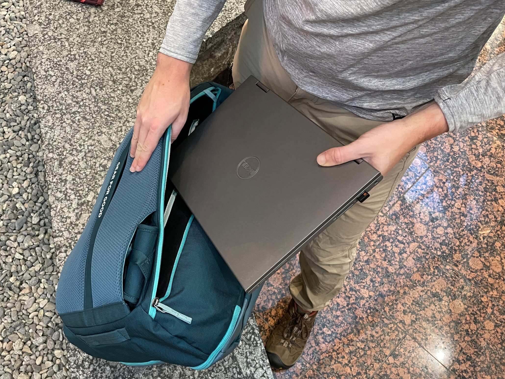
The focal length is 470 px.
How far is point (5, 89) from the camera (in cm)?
170.9
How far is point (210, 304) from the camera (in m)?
0.84
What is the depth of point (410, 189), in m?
1.72
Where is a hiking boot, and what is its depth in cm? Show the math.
Pixel: (289, 337)
Edge pixels: (273, 368), (303, 310)
Size in pixels = sqrt((303 - 273)**2 + (368 - 310)**2) = 65 px
Physical size ~ 19.8 cm
Distance = focal length * physical size / size in pixels = 470 * 19.8 / 65 = 143.2 cm
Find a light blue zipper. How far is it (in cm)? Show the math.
Pixel: (162, 218)
Edge pixels: (153, 317), (170, 128)
Size in pixels = sqrt((170 - 153)**2 + (317 - 128)**2) = 190 px
Physical size ~ 32.1 cm
Distance = focal length * physical size / size in pixels = 470 * 32.1 / 190 = 79.4 cm
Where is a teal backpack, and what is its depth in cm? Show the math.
Pixel: (151, 268)
Edge pixels: (148, 363), (198, 85)
Size in pixels = sqrt((198 - 148)**2 + (363 - 85)**2) = 282 px
Physical size ~ 50.4 cm
Distance = focal length * physical size / size in pixels = 470 * 50.4 / 282 = 84.0 cm
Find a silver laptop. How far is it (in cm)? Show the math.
Pixel: (263, 182)
Edge pixels: (205, 119), (313, 236)
Size in pixels = sqrt((313 - 205)**2 + (236 - 119)**2) = 159 px
Physical size ~ 26.9 cm
Distance = focal length * physical size / size in pixels = 470 * 26.9 / 159 = 79.5 cm
